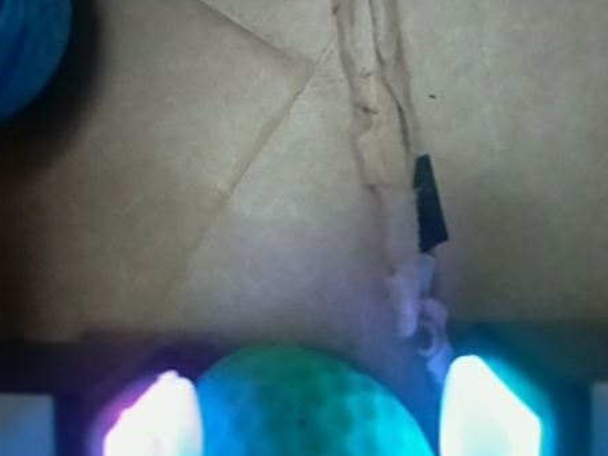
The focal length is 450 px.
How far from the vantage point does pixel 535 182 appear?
0.215 feet

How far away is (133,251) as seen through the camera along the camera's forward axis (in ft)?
0.254

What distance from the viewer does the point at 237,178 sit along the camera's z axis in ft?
0.238

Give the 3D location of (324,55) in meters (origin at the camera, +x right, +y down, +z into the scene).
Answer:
(0.003, -0.026, 0.067)

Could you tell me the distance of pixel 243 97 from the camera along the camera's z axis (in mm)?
70

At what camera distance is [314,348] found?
74 millimetres

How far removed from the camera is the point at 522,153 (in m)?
0.065

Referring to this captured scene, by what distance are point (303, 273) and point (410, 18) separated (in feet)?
0.140

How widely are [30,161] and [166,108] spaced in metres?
0.029

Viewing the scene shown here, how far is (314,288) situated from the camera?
0.239 ft

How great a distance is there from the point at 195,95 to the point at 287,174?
0.066 feet

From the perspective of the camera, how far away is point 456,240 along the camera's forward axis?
2.70 inches

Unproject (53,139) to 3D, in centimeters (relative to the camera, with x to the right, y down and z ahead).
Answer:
(-4.5, -1.6, 7.7)

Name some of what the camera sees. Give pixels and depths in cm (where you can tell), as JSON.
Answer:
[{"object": "green ball", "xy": [314, 441]}, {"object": "brown paper floor", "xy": [599, 124], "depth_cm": 6.3}]

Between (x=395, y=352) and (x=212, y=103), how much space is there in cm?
5.0
